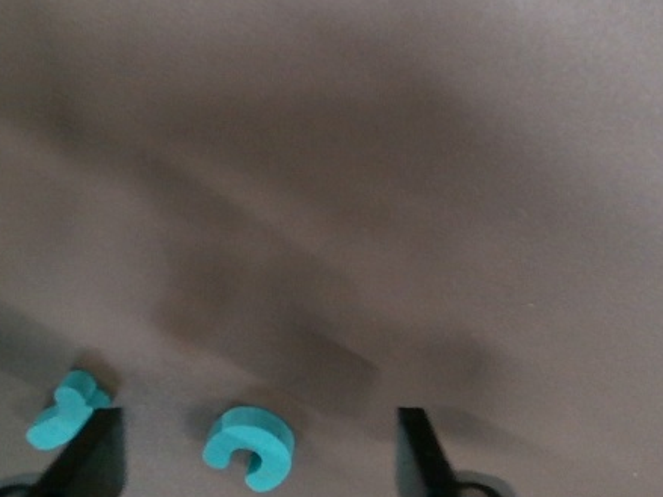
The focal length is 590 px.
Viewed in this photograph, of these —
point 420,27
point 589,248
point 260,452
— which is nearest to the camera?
point 420,27

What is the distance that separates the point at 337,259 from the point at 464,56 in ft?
0.184

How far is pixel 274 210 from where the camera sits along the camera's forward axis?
14.2 centimetres

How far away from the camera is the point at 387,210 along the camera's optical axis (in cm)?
14.1

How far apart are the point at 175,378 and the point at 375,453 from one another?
0.061 meters

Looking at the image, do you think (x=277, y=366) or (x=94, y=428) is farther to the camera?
(x=277, y=366)

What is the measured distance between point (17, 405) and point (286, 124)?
11.9 cm

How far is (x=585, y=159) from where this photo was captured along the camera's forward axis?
13.4 cm

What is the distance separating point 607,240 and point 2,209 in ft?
0.491

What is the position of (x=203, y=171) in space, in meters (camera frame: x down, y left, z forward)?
(-0.019, 0.031, 0.138)

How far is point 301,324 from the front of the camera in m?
0.156

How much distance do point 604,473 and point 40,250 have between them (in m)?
0.167

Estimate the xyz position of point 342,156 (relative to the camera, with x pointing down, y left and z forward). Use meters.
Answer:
(-0.021, -0.002, 0.135)

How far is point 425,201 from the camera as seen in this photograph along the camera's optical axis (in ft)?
0.458

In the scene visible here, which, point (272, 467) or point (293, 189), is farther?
point (272, 467)

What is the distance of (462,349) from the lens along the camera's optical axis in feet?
0.516

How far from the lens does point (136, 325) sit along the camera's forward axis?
0.158m

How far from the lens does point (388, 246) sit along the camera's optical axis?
14.5 cm

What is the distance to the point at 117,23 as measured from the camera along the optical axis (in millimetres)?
123

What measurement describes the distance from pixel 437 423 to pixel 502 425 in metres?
0.018

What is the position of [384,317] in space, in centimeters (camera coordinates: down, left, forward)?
(1.8, -1.3, 15.4)

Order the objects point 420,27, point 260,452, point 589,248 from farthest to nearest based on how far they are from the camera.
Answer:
point 260,452 → point 589,248 → point 420,27

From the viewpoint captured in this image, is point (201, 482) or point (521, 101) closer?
point (521, 101)
